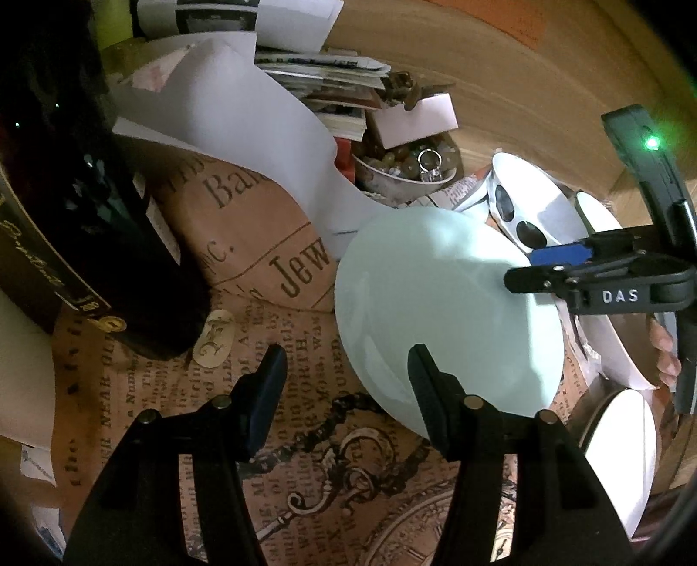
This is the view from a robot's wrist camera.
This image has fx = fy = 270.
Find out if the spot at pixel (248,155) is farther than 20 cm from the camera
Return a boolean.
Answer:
False
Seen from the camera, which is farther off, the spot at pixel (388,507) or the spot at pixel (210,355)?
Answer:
spot at pixel (210,355)
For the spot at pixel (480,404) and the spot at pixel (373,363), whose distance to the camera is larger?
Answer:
spot at pixel (373,363)
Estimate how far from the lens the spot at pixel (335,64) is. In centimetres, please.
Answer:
12.3
